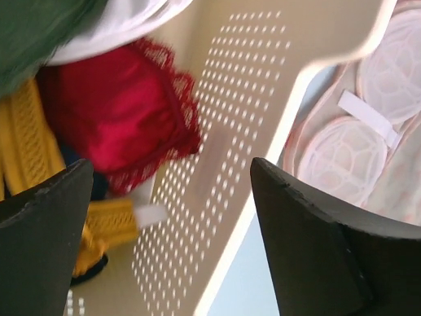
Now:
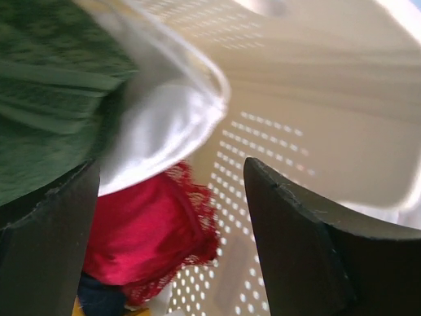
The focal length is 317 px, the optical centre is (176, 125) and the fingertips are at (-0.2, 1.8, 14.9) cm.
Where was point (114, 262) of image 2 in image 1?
[97, 134]
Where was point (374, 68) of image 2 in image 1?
out of view
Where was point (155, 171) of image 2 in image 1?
[135, 34]
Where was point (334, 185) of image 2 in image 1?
[307, 48]
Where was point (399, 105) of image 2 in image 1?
out of view
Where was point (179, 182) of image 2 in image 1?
[163, 67]
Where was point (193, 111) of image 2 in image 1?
out of view
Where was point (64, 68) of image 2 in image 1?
out of view
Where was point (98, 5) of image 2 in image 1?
out of view
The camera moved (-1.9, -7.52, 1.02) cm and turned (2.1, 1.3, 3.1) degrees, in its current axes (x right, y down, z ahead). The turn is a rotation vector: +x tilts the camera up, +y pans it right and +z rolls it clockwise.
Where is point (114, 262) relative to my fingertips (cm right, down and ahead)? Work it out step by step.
Same point in image 1: (97, 134)
Lens distortion: small
Without the rotation = (97, 134) rotated by (-2.1, -1.3, -3.1) degrees = (90, 150)
Disparity in y = 150 − 262 = -112 px
Pixels from centre = 150 − 125 = 25 px
Depth = (focal length × move down − pixels from centre × move ahead) ÷ disparity = (317 × (-7.52) − 25 × 1.02) ÷ (-112) = (-2383.84 − 25.5) ÷ (-112) = -2409.34 ÷ (-112) = 21.5 cm
Right of the camera ≈ -4.3 cm
Down from the camera ≈ 9.5 cm
From the fingertips = (right, down, depth) − fingertips = (-4.3, 9.5, 21.5) − (-0.2, 1.8, 14.9) = (-4.1, 7.7, 6.6) cm
Would closing now pinch that exact spot? no
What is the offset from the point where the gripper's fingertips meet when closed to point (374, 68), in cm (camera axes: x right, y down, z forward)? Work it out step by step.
Same point in image 1: out of view, so can't triangulate
Depth ≈ 14.7 cm
Right of the camera = (x − centre x) × depth ÷ focal length = (374 − 176) × 14.7 ÷ 317 = 9.2 cm
Down from the camera = (y − centre y) × depth ÷ focal length = (68 − 125) × 14.7 ÷ 317 = -2.6 cm
From the fingertips = (right, down, depth) − fingertips = (9.2, -2.6, 14.7) − (-0.2, 1.8, 14.9) = (9.4, -4.4, -0.2) cm
Would closing now pinch that exact spot? no
